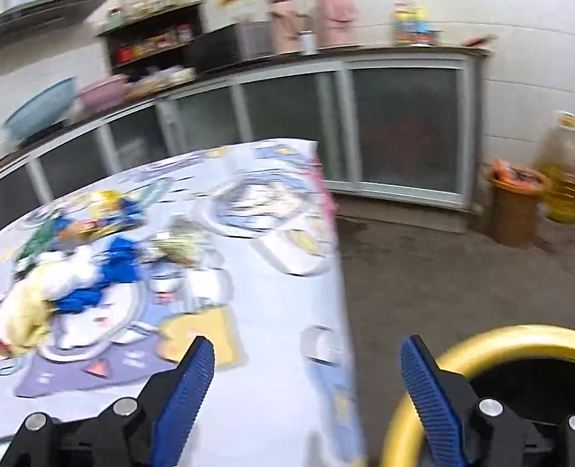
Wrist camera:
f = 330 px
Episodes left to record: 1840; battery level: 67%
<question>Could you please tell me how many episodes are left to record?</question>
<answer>There are 1840 episodes left to record.</answer>
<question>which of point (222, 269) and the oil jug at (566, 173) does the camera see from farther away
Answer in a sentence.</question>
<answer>It would be the oil jug at (566, 173).</answer>
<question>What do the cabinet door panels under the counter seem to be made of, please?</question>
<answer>Dark glass, it seems</answer>
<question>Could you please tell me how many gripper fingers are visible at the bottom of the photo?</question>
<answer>There are two gripper fingers visible.</answer>
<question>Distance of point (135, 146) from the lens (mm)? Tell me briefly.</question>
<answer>Roughly 1857 mm.</answer>
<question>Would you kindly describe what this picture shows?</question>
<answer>A two-fingered gripper is in a kitchen-like room, near a table with a cartoon-print cloth and some crumpled items on it, with a yellow-rimmed bin to the right and a long counter behind.</answer>
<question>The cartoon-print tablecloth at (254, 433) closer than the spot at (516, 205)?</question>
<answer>yes</answer>
